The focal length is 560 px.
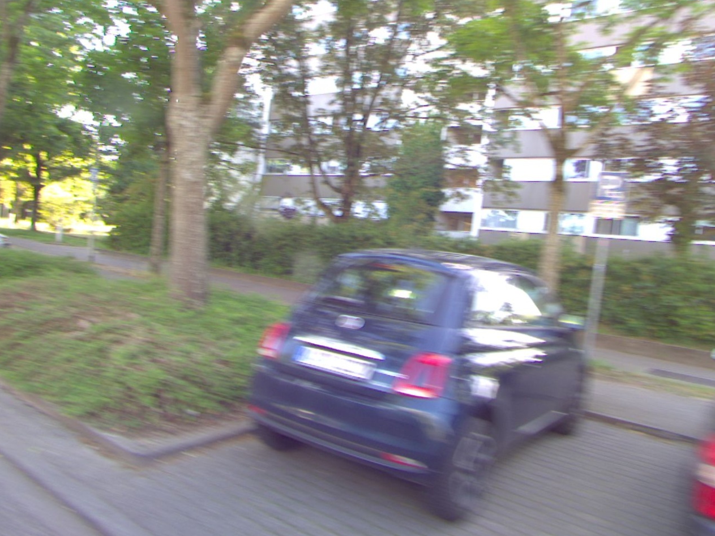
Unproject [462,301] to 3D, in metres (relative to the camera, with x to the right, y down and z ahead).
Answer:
(0.64, 0.20, 3.37)

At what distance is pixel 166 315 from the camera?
5863 mm

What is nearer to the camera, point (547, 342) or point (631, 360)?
point (547, 342)

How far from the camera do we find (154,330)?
209 inches

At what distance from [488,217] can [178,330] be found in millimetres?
30771

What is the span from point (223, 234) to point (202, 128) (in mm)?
13130

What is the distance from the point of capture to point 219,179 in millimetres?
21183

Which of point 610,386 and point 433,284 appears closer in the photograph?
point 433,284

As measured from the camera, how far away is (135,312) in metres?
5.87

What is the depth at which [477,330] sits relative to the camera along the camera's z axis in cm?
336

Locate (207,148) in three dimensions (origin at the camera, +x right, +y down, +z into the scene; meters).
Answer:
(-1.77, -1.36, 6.68)

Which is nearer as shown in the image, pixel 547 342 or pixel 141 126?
pixel 547 342

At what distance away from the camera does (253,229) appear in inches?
758

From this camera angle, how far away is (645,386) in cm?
726

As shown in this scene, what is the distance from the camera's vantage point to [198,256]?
666 centimetres

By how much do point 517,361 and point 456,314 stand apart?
66 centimetres

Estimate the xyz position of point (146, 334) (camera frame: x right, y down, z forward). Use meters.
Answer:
(-1.95, 0.60, 5.22)

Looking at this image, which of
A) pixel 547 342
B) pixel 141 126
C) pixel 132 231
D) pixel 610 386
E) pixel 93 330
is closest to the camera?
pixel 547 342

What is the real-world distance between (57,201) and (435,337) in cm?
4385

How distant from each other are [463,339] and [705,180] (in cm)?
1092

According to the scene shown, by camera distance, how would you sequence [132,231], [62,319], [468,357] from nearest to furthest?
[468,357] < [62,319] < [132,231]

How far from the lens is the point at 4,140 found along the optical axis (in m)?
24.1

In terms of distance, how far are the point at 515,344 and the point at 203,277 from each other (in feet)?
13.8
